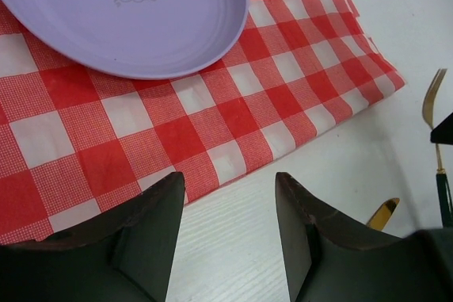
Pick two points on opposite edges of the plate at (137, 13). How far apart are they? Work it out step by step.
Actual size ≈ 17.1 cm
Edges: (14, 14), (246, 14)
Size in pixels = 246 - 14 = 232 px
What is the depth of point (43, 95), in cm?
20.8
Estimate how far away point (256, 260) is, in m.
0.251
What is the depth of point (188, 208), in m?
0.238
